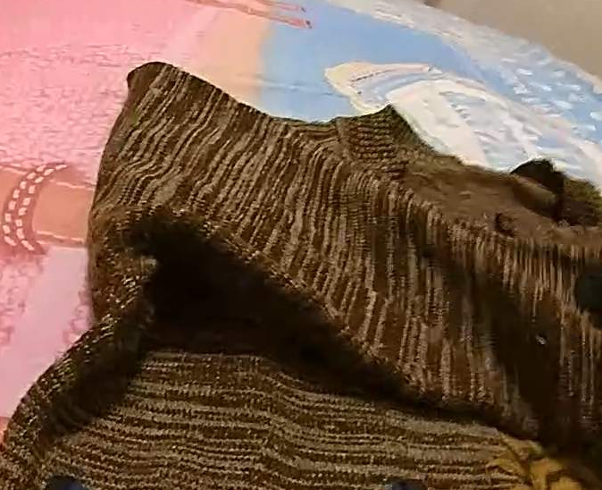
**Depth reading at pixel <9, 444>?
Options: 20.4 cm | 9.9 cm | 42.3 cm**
9.9 cm

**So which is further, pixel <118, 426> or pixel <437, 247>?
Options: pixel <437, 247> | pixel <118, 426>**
pixel <437, 247>

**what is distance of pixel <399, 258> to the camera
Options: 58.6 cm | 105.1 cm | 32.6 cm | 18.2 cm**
18.2 cm

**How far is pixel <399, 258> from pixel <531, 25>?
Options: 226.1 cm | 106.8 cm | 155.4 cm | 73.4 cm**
226.1 cm

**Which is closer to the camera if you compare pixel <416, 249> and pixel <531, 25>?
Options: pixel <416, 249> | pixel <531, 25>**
pixel <416, 249>

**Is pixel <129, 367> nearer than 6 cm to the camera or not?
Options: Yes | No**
No

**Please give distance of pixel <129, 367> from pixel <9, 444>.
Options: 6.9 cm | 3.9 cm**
3.9 cm

